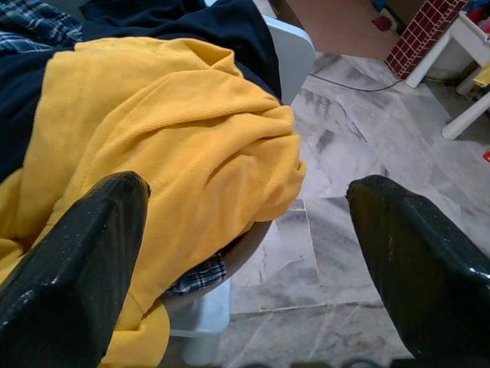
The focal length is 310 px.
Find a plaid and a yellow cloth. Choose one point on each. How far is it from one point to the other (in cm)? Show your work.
Plaid: at (210, 272), depth ~ 23.6 cm
Yellow cloth: at (167, 111), depth ~ 19.8 cm
Offset in the image plane ~ 11.6 cm
Depth offset = 23.6 - 19.8 = 3.8 cm
Straight-line distance = sqrt(offset in the image plane**2 + depth offset**2) = sqrt(11.6**2 + 3.8**2) = 12.2 cm
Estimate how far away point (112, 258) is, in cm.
7.3
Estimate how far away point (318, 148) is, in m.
1.281
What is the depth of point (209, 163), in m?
0.197
